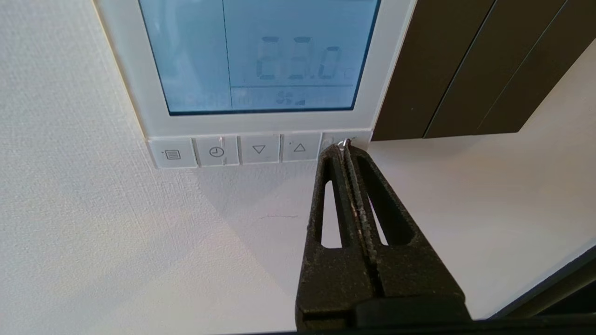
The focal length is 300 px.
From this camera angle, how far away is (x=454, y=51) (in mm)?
105

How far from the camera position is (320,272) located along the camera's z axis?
76 millimetres

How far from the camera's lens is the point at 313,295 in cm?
7.1

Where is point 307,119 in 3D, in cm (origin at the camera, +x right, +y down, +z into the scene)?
(0.3, -1.8, 10.7)

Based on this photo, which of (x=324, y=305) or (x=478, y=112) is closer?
(x=324, y=305)

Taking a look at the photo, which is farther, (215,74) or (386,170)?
(386,170)

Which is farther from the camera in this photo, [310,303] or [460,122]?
[460,122]

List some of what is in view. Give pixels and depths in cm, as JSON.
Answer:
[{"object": "dark brown plate", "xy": [447, 65], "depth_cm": 10.8}]

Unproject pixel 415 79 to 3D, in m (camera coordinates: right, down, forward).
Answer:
(0.043, -0.034, 0.110)

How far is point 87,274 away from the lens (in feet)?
0.593

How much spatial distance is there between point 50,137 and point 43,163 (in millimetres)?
15

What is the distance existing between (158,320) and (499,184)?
0.894ft

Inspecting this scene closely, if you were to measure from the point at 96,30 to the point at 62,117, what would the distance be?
3.9cm

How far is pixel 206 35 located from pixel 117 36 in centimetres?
2.3

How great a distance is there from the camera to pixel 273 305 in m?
0.258

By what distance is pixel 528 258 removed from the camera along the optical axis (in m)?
0.297

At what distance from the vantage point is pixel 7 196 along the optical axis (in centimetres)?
13.0

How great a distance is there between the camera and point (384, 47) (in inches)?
3.68
